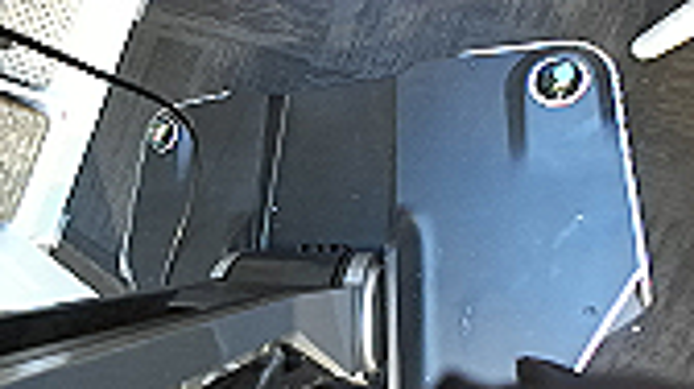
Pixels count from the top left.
Input: From this vantage point, how far off is the spot at (229, 26)?
Output: 89.9 cm
Input: Between the spot at (159, 26) and the spot at (638, 22), which is further from where the shot was taken?
Output: The spot at (159, 26)
Input: Please tell me the depth of the spot at (299, 51) as seen from the camera.
Output: 83.2 cm
Input: Could you check which is nearer to the camera, the spot at (679, 180) or the spot at (43, 208)?
Output: The spot at (679, 180)
Input: Length of the straight line joining the spot at (654, 60) and the spot at (159, 26)?
Output: 111.3 cm
Input: Compute the depth of the spot at (654, 60) in camera coordinates.
Output: 61.6 cm
